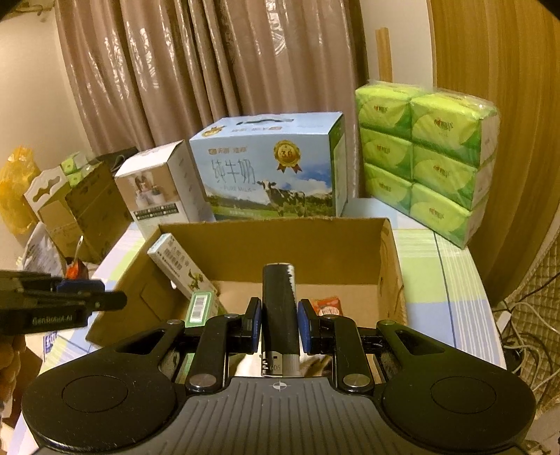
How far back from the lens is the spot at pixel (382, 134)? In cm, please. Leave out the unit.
43.3
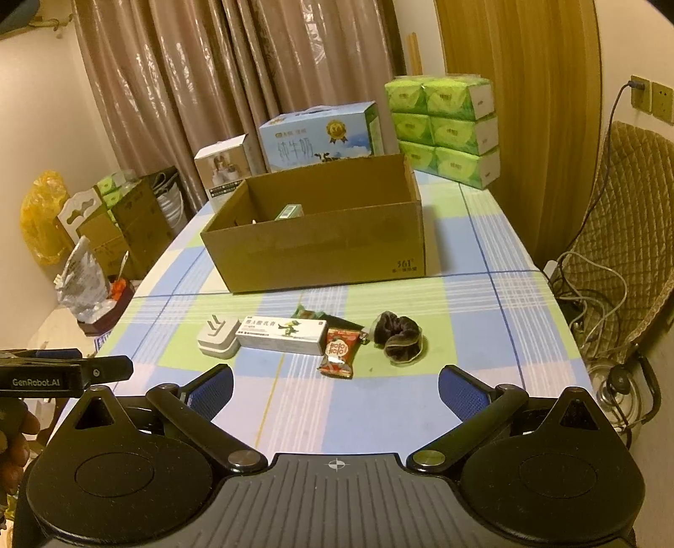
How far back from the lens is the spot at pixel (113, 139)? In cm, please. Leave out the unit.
148.2
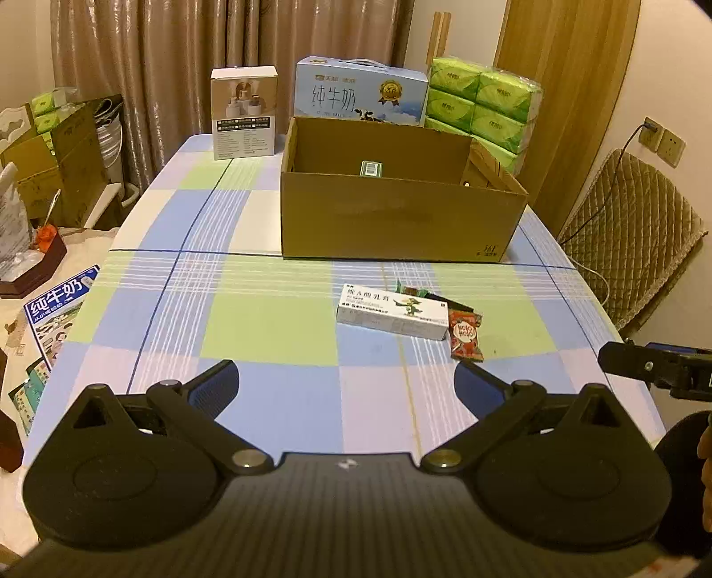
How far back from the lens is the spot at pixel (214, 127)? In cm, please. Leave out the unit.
57.4
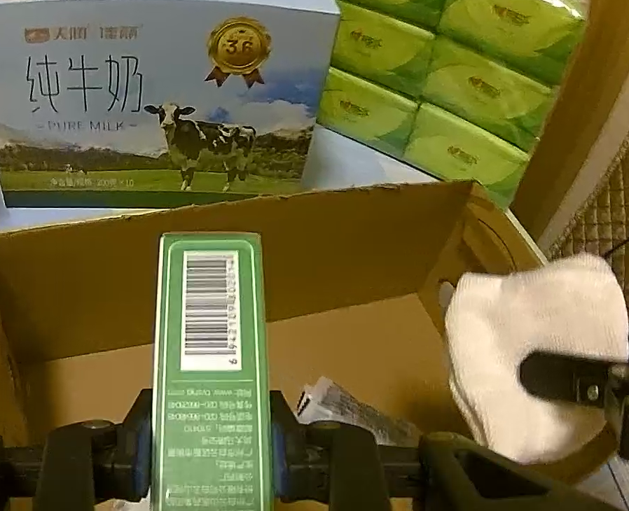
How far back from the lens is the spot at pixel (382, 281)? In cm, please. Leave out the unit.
41.0
